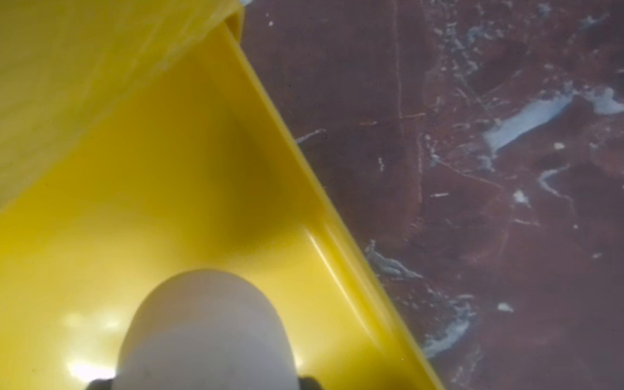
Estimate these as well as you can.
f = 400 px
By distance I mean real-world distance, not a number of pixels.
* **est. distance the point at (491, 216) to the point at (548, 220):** 0.8 inches
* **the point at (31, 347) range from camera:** 5.7 inches
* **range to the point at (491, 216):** 7.1 inches
